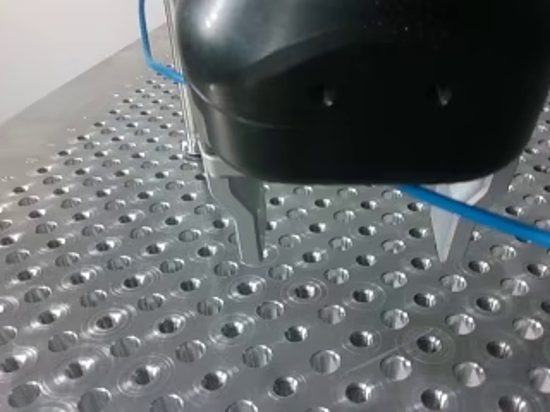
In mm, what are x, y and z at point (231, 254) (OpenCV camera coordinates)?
(-16, 18, 197)

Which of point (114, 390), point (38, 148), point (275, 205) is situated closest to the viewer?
point (114, 390)

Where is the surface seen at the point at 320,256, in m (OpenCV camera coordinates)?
(0.017, 0.019, 0.194)

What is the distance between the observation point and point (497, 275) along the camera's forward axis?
0.177 meters

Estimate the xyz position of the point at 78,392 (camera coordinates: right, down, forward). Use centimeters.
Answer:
(-5.4, 5.1, 14.6)

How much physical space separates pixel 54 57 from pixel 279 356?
132.4 cm

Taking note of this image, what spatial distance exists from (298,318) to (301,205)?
0.071 m

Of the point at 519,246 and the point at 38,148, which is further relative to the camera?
the point at 38,148

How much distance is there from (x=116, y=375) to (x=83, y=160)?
6.03 inches

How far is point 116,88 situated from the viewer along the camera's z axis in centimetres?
37.7

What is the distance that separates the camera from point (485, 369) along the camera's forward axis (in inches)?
5.59

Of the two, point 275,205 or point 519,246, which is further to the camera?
point 275,205

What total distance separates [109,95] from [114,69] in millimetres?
61

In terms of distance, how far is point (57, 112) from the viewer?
13.41 inches

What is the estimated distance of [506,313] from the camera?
161 millimetres

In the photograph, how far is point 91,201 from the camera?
9.38 inches

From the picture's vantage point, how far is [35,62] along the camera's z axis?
1.319 m

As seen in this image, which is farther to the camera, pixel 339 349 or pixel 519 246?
pixel 519 246

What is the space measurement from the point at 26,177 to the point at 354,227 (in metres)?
0.162

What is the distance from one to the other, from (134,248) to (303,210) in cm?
7.0

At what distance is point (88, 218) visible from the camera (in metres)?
0.226

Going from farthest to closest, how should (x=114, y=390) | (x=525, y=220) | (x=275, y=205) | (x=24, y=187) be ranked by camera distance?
(x=24, y=187)
(x=275, y=205)
(x=525, y=220)
(x=114, y=390)

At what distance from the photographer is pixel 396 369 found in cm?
14.5
